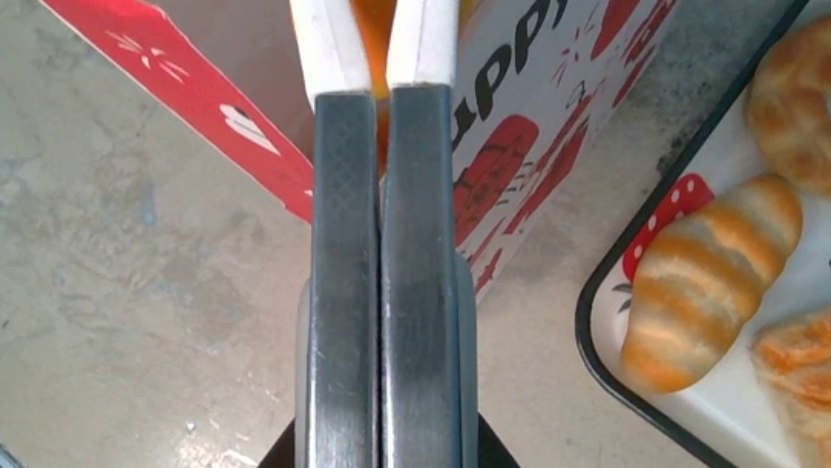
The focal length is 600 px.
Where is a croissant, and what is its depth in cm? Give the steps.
Position in the image: (704, 276)
Opposite edges: (628, 381), (775, 177)
Apparent span = sqrt((775 - 628)^2 + (381 - 177)^2) = 251 px
Real span: about 13.2 cm
Depth = focal length * real span / apparent span = 600 * 13.2 / 251 = 31.6 cm
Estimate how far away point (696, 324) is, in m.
0.292
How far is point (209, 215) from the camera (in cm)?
39.8
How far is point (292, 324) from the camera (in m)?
0.372
